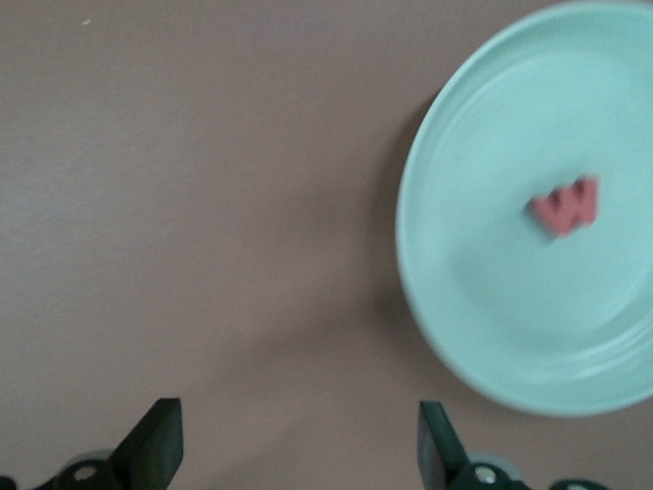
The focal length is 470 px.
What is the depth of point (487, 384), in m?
0.23
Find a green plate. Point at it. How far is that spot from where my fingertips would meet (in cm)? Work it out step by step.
Where the fingertips would meet: at (303, 417), depth ≈ 16.4 cm
Green plate: at (489, 307), depth ≈ 24.2 cm
Ahead = object depth - fingertip depth = 24.2 - 16.4 = 7.8 cm
Right of the fingertips ≈ 9.2 cm
Down from the fingertips ≈ -2.8 cm
Straight-line distance = √(ahead² + right² + down²) = √(7.8² + 9.2² + (-2.8)²) = 12.4 cm
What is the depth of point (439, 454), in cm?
11.9
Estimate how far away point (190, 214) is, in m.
0.23
